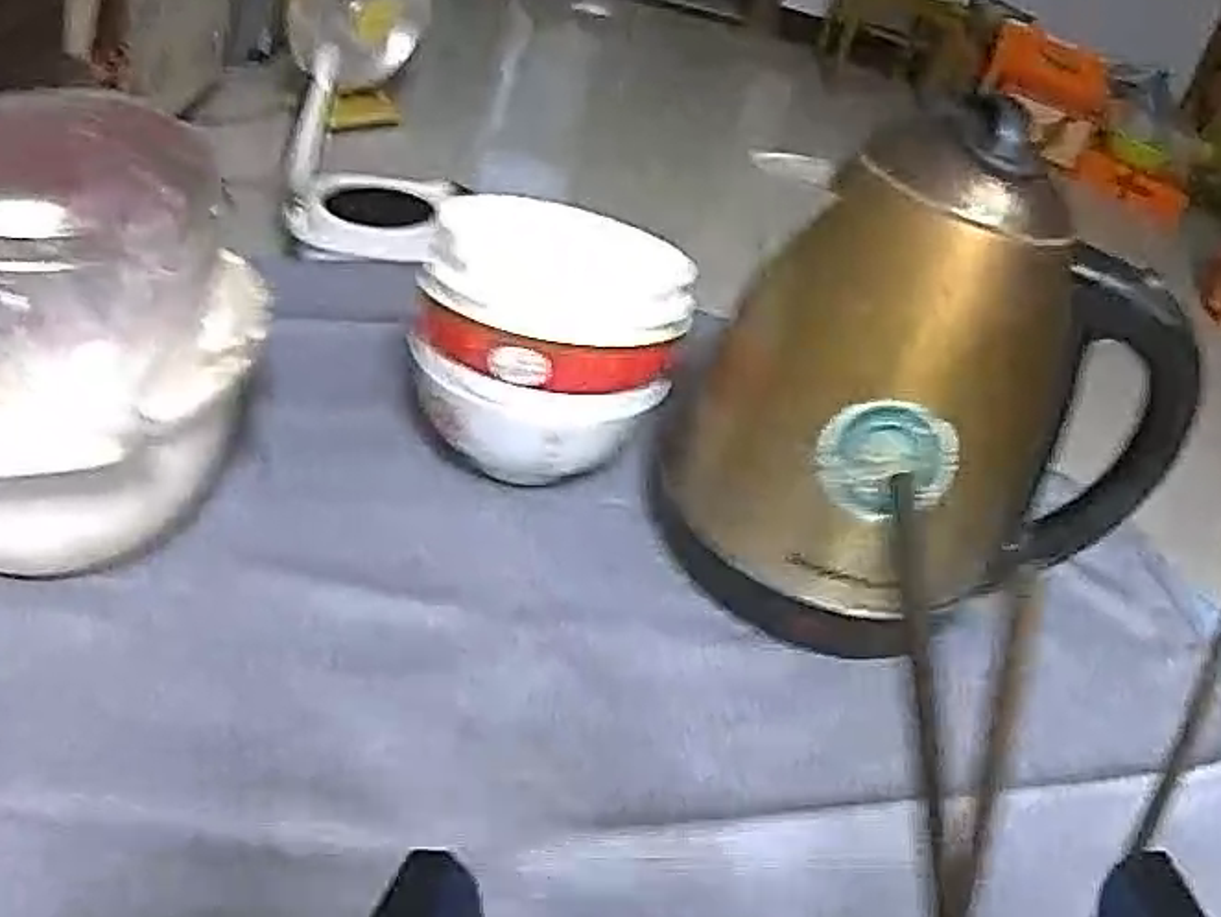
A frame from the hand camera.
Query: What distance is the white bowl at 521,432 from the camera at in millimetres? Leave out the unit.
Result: 467
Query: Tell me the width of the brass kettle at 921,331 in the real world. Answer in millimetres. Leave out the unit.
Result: 220
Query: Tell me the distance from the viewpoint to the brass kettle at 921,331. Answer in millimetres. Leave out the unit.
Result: 420
